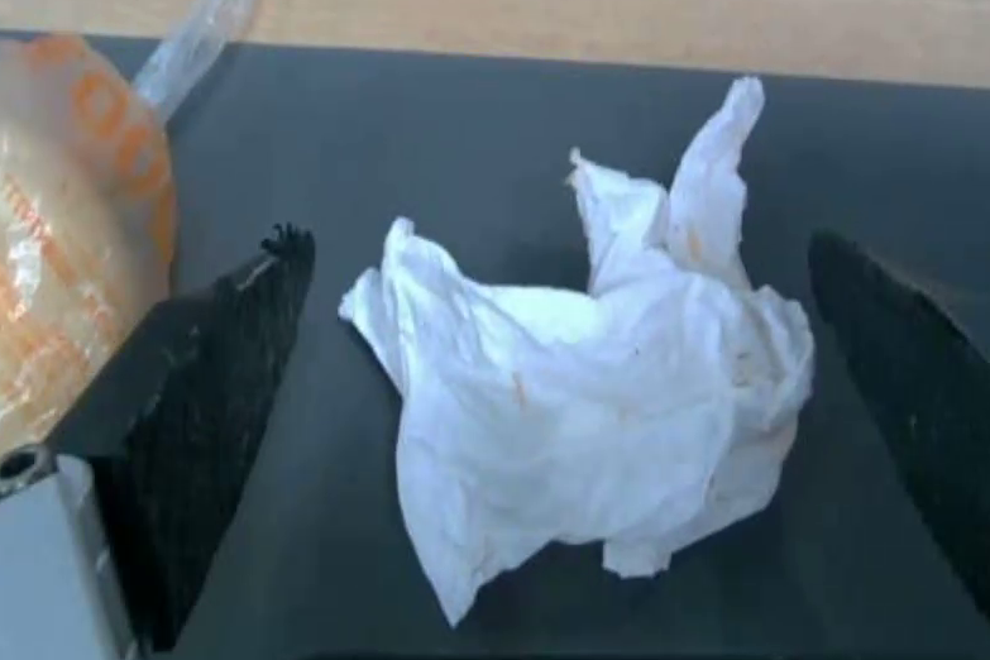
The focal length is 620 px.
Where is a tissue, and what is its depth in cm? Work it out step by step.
Position in the image: (622, 414)
Opposite edges: (401, 418), (784, 299)
Apparent span = √((784 − 401)² + (418 − 299)²) = 401 px
True span ≈ 7.8 cm
Depth = focal length × true span ÷ apparent span = 620 × 7.8 ÷ 401 = 12.1 cm
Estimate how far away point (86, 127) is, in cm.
12.3
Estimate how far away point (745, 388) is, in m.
0.114
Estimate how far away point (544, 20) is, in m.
0.220
